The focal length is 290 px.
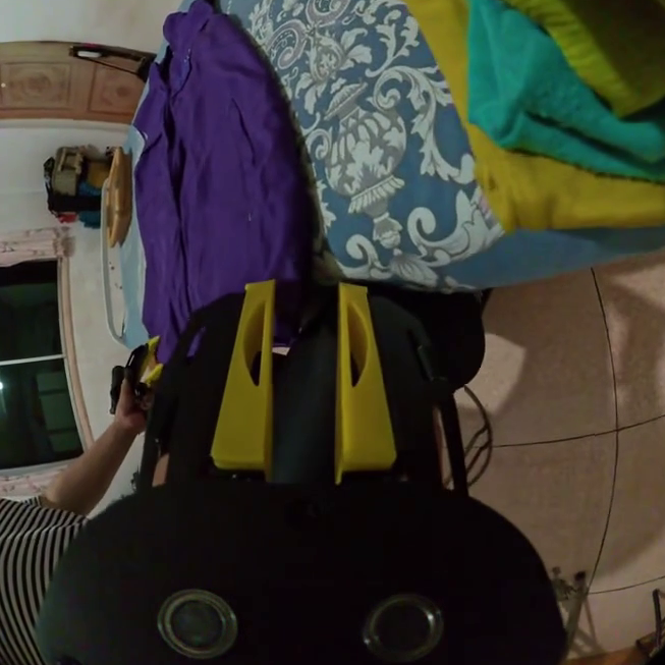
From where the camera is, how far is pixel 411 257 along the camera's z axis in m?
0.179

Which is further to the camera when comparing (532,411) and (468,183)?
(532,411)

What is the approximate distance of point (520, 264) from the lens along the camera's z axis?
15.7 cm

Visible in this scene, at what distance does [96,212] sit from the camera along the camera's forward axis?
2.357m

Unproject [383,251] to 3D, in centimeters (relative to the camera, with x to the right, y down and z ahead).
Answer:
(3.5, -5.4, 18.6)

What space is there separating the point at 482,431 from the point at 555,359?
259 mm

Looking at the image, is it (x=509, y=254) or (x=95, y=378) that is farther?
(x=95, y=378)

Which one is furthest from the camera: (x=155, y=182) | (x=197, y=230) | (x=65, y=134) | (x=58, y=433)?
(x=58, y=433)

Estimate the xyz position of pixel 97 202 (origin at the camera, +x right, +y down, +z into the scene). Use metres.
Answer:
(-2.579, -1.373, 2.238)

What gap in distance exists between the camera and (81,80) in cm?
123.4

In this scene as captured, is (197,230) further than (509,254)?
Yes

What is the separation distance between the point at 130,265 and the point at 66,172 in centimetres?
242.2

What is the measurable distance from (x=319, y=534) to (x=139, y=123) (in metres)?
1.055

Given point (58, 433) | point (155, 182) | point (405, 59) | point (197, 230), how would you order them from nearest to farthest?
point (405, 59)
point (197, 230)
point (155, 182)
point (58, 433)

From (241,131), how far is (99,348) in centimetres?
339.5

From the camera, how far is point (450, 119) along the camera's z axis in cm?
13.0

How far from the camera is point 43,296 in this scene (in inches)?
88.89

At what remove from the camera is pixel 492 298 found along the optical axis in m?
0.622

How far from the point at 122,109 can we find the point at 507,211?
3539 millimetres

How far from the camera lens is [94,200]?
2.207 meters

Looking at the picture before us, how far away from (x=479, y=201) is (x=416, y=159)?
0.047m

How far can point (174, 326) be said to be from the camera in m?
0.494

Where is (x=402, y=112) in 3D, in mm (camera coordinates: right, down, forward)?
(50, -139, 148)
